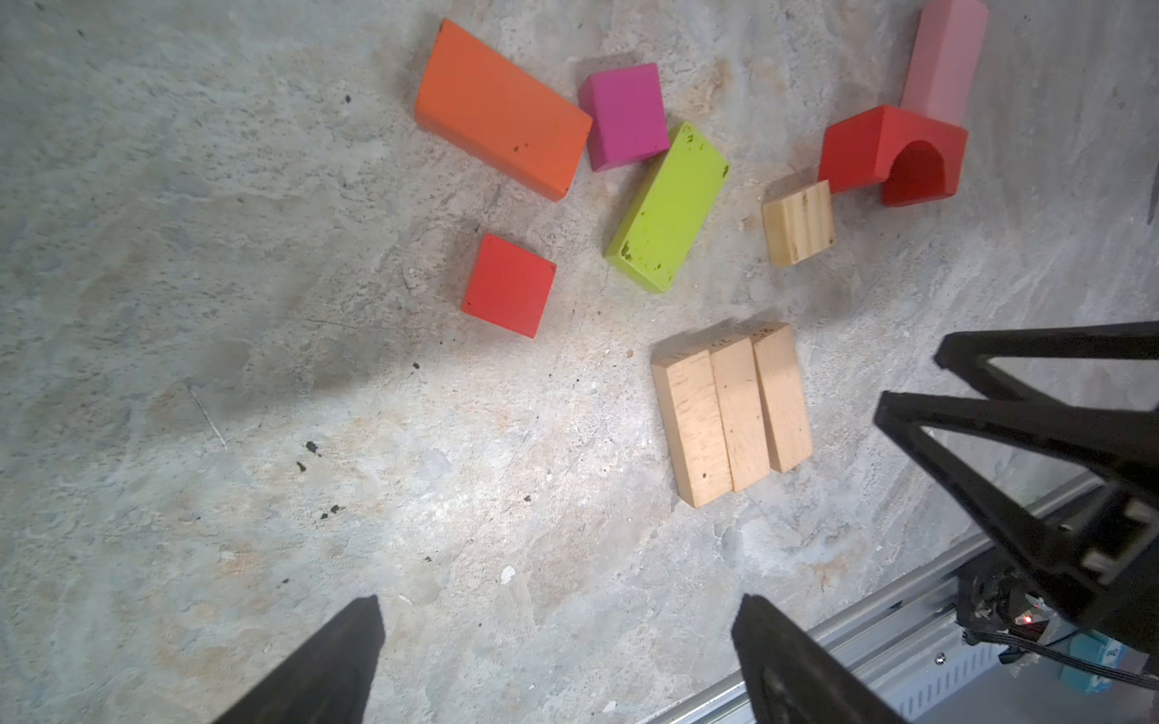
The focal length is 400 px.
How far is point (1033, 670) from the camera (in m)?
0.394
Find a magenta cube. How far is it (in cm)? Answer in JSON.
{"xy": [622, 101], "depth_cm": 15.9}
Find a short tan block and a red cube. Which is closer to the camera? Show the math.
Short tan block: at (798, 217), depth ~ 19.7 cm
Red cube: at (509, 288), depth ~ 15.8 cm
Compare the depths: 15.8 < 19.7
Answer: red cube
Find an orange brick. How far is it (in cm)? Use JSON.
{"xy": [480, 104], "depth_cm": 14.3}
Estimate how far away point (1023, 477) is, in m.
0.335
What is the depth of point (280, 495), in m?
0.160
